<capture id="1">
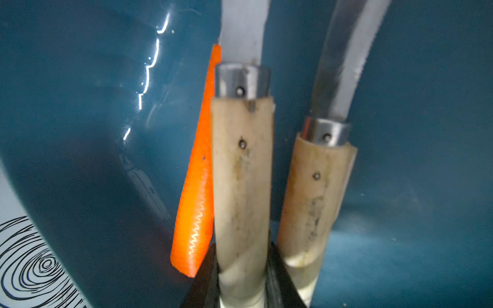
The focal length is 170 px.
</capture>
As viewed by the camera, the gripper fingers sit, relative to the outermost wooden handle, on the left.
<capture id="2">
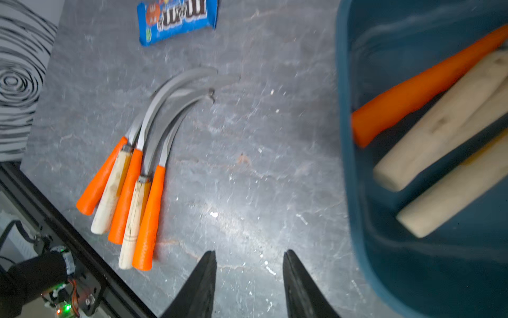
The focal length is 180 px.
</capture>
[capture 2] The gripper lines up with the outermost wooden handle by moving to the left.
